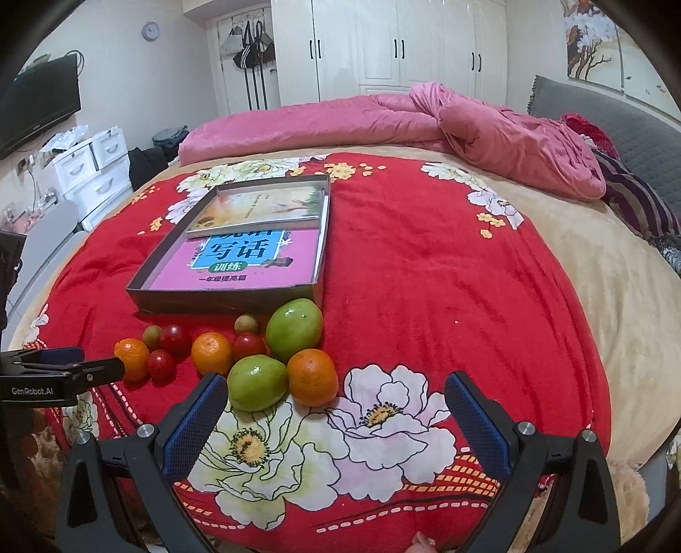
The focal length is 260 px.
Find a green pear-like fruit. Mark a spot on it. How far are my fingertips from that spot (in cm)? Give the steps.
Where the fingertips would meet: at (339, 369), depth ≈ 12.9 cm
Green pear-like fruit: at (294, 327), depth ≈ 19.8 cm
Forward = object depth − fingertip depth = 19.8 − 12.9 = 6.9 cm
Right of the fingertips ≈ -3.4 cm
Down from the fingertips ≈ -1.4 cm
Distance = √(forward² + right² + down²) = √(6.9² + (-3.4)² + (-1.4)²) = 7.8 cm
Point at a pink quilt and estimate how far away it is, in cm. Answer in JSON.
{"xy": [535, 152], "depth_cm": 44.7}
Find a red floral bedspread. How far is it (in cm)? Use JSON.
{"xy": [438, 279], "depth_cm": 25.9}
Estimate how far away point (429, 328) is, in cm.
21.6
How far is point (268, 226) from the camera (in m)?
0.342
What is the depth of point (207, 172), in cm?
55.1
